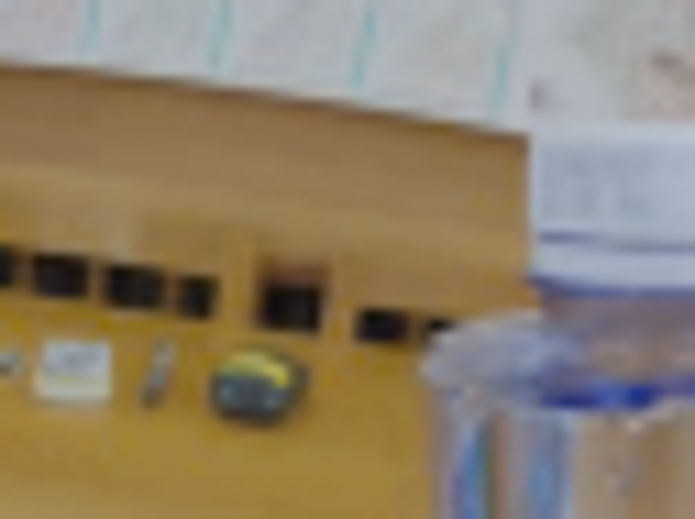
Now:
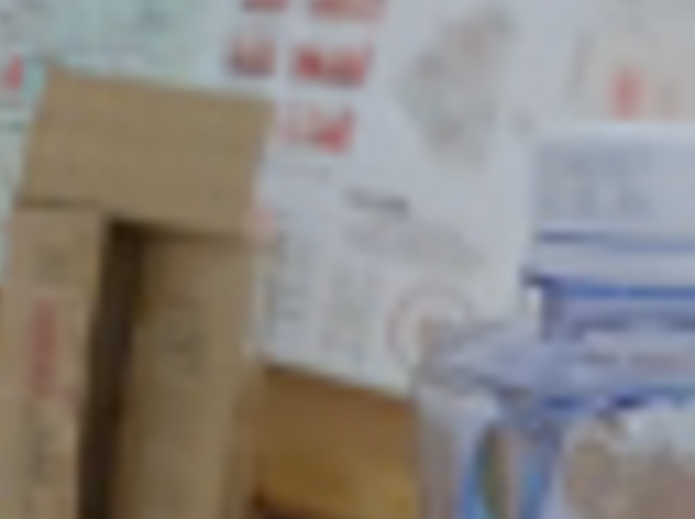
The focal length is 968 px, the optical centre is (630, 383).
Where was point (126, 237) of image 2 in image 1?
out of view
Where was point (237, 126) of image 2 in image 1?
out of view
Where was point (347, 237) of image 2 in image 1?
out of view
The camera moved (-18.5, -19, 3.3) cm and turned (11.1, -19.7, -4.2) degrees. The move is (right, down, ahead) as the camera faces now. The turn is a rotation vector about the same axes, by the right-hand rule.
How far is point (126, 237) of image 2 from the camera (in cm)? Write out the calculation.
In image 1: out of view, so can't triangulate
Depth ~ 68.4 cm
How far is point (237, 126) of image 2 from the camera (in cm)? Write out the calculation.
In image 1: out of view, so can't triangulate
Depth ~ 66.1 cm
